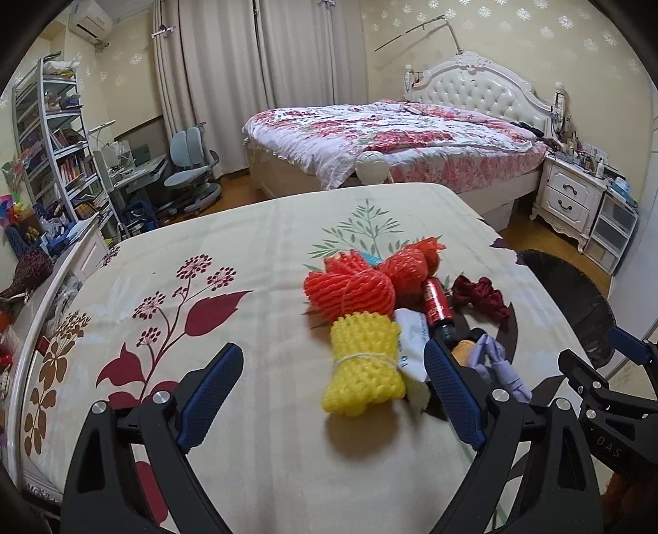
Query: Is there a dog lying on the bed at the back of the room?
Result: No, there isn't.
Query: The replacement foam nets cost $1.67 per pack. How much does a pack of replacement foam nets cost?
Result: $1.67 per pack.
Query: What's the z-distance of the dark red crumpled wad at (479, 296) from the camera in mm?
Result: Close to 209 mm.
Query: depth from camera for the white packet at (411, 336)
Answer in mm.
Result: About 182 mm.
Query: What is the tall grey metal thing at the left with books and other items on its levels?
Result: It is a shelving unit.
Query: What's the distance from my viewpoint to the lilac scrap at (498, 365) in mm?
Result: About 147 mm.
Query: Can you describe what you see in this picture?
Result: I see a bedroom where a small pile of colourful foam nets and other bits sits on a cream cloth with a leaf and flower pattern, with a bed, a desk chair and shelves behind it.
Query: In this picture, how far from the camera is the point at (438, 306) in mm?
Result: Approximately 206 mm.
